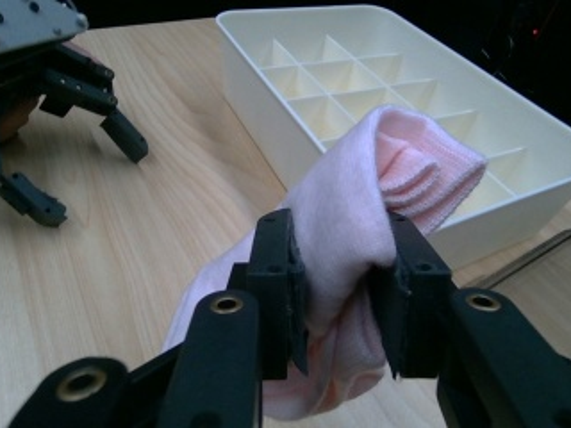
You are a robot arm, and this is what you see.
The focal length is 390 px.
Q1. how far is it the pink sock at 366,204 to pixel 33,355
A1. approximately 210 mm

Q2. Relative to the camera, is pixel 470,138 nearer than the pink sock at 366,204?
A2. no

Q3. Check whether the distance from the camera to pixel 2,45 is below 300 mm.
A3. yes

